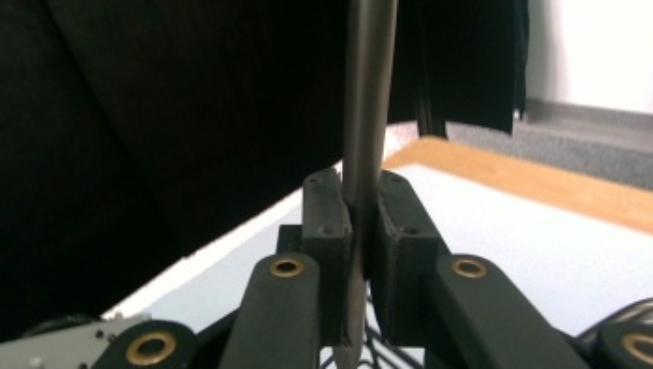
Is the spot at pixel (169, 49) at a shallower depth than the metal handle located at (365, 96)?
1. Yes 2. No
2
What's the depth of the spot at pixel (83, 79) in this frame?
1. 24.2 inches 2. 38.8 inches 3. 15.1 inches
2
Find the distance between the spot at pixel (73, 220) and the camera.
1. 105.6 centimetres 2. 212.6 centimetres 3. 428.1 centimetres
1
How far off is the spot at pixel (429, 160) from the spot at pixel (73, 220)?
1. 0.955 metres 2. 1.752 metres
1
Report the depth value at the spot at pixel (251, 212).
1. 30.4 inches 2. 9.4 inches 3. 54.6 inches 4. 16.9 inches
3
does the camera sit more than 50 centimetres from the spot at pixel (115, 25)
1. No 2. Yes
2
